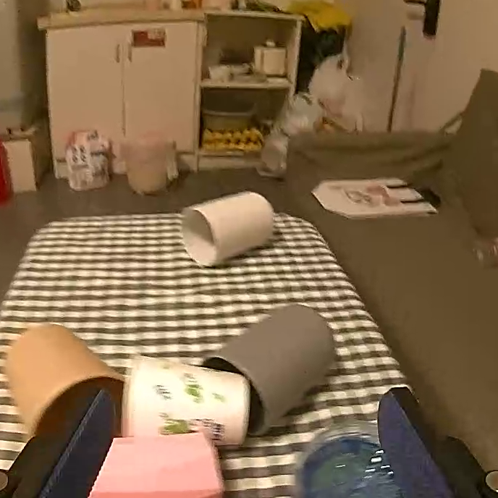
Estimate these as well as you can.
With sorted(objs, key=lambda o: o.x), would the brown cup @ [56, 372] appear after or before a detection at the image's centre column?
Before
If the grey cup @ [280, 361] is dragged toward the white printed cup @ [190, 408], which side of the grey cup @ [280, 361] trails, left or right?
Right
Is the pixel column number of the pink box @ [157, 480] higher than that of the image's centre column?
No
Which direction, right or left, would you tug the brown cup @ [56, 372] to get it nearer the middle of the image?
Right
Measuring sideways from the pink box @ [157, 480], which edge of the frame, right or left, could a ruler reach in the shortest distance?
Left
